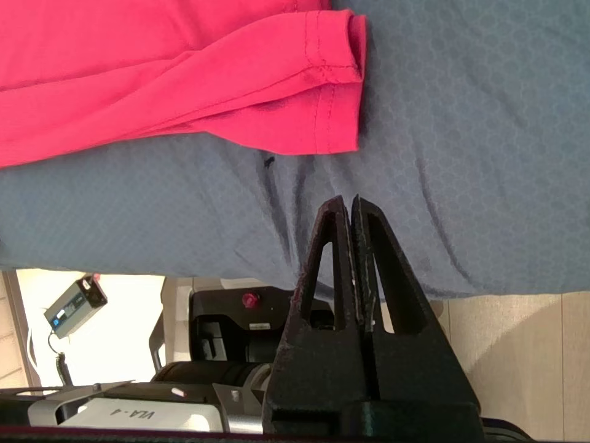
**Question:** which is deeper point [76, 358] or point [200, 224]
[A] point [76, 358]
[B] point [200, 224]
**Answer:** A

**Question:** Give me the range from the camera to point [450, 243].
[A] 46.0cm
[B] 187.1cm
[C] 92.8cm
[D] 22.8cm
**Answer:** D

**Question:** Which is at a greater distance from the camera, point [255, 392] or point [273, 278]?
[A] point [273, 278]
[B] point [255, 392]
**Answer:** B

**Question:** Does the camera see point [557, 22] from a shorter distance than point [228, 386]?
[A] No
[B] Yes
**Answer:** B

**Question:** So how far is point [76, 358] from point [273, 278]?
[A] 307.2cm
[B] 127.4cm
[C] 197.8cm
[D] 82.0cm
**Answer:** B

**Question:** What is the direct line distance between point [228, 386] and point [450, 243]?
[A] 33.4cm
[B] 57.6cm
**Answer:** A

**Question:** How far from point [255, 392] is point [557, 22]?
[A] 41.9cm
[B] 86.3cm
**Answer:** A

